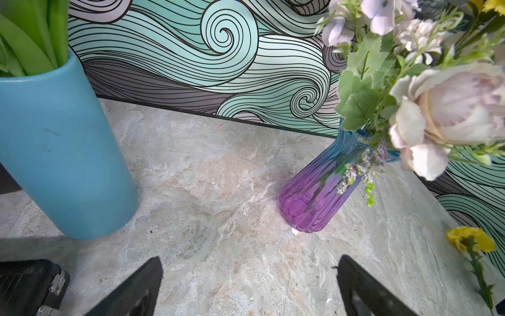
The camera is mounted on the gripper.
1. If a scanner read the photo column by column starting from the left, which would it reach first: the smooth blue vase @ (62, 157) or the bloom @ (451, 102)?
The smooth blue vase
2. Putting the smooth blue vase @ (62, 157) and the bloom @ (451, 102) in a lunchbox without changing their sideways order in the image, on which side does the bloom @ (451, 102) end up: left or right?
Right
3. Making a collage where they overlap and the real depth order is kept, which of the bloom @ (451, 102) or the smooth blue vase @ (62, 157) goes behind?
The smooth blue vase
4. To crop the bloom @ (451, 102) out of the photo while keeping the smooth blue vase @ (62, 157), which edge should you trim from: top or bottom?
Top
